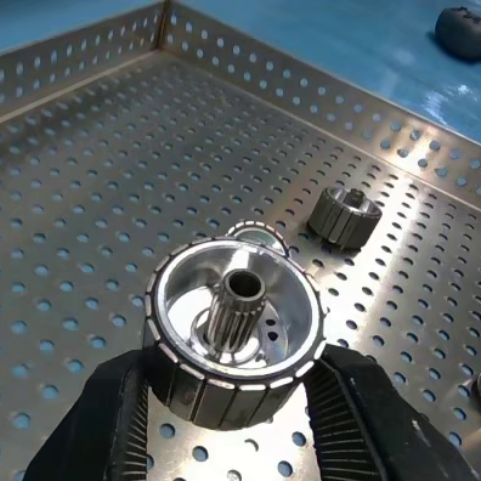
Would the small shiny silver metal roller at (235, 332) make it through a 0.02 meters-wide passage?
No.
